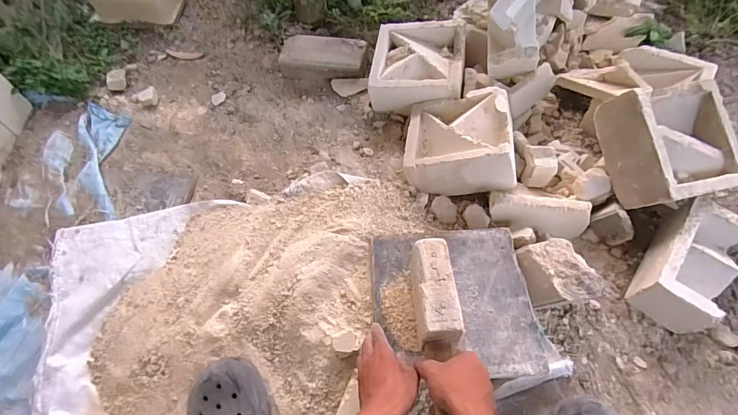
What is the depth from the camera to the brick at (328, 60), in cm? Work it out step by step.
Edges: (278, 57), (366, 58)
Physical span across the view ~ 22.4 cm
Span in pixels = sqrt((366 - 278)**2 + (58 - 57)**2) = 88 px
Focal length ~ 400 px
Distance from the camera = focal length * physical span / span in pixels = 400 * 22.4 / 88 = 101.8 cm
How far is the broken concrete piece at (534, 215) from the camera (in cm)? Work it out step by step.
Edges: (489, 207), (589, 222)
Physical span across the view ~ 18.8 cm
Span in pixels = sqrt((589 - 489)**2 + (222 - 207)**2) = 101 px
Distance from the camera = focal length * physical span / span in pixels = 400 * 18.8 / 101 = 74.5 cm
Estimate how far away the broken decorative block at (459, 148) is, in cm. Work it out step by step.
Edges: (405, 143), (514, 143)
Physical span across the view ~ 22.4 cm
Span in pixels = 514 - 405 = 109 px
Distance from the camera = focal length * physical span / span in pixels = 400 * 22.4 / 109 = 82.2 cm
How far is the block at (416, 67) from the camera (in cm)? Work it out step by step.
Edges: (371, 67), (464, 67)
Physical span across the view ~ 21.6 cm
Span in pixels = 464 - 371 = 93 px
Distance from the camera = focal length * physical span / span in pixels = 400 * 21.6 / 93 = 92.9 cm
